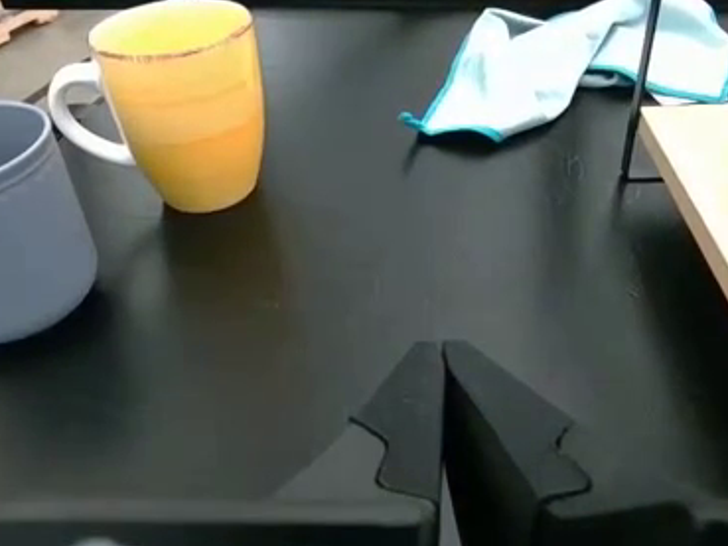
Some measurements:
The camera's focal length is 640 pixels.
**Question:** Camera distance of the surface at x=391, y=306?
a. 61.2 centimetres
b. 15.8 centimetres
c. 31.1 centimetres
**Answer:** c

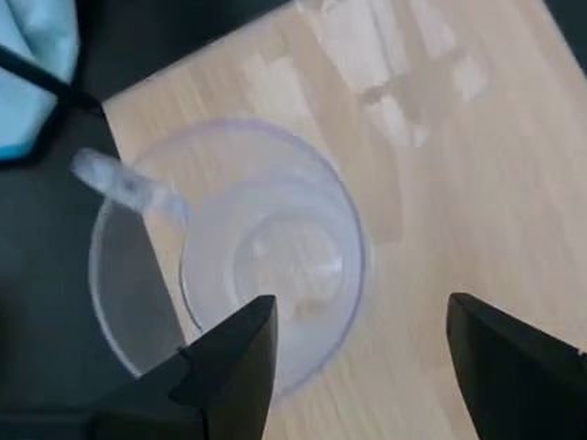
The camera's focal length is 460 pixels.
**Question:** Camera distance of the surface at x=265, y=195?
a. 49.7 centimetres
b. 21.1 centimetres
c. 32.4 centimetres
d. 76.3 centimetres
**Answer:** b

